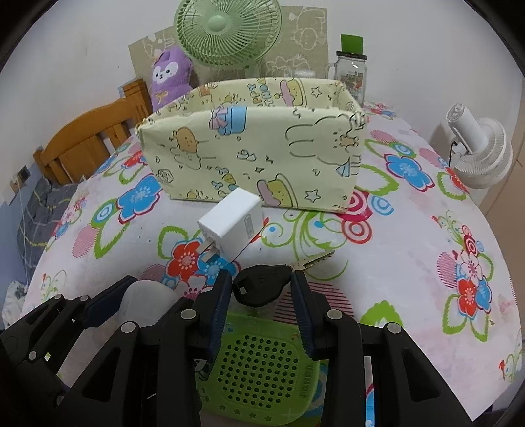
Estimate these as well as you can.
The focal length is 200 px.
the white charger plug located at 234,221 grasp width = 42 mm
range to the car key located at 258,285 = 121 mm
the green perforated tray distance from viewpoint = 96 mm
